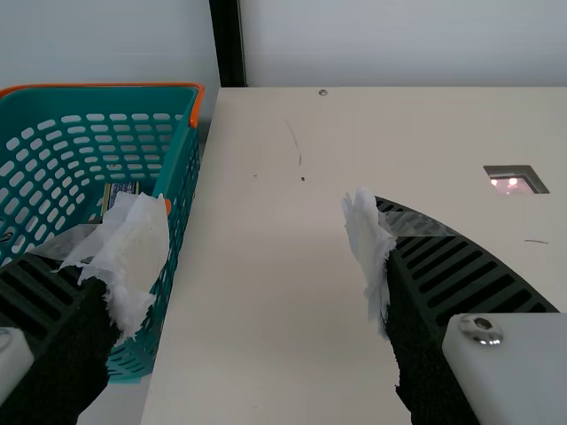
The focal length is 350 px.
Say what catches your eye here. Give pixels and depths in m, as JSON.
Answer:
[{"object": "teal basket", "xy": [97, 85], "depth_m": 0.477}]

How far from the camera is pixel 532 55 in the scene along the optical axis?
1.846 ft

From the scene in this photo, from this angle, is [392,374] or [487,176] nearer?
[392,374]

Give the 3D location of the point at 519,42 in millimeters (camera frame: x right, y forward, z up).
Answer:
(379, 549, 264)

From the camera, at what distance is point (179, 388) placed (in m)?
0.267

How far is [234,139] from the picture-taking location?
1.518 ft

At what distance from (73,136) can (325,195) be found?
0.390 meters

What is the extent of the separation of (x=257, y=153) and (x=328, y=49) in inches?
9.55

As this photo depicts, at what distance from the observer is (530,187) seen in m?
0.407

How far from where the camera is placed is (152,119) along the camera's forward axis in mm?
507

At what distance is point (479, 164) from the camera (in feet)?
1.421

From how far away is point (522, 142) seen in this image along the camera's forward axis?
18.12 inches

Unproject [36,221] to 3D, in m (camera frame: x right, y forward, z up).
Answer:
(-0.338, 0.469, -0.020)

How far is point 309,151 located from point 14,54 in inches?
20.73

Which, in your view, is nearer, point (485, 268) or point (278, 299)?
point (485, 268)

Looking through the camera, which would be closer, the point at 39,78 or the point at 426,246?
the point at 426,246

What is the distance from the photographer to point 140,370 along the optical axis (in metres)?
0.298

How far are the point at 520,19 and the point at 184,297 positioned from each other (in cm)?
62.4
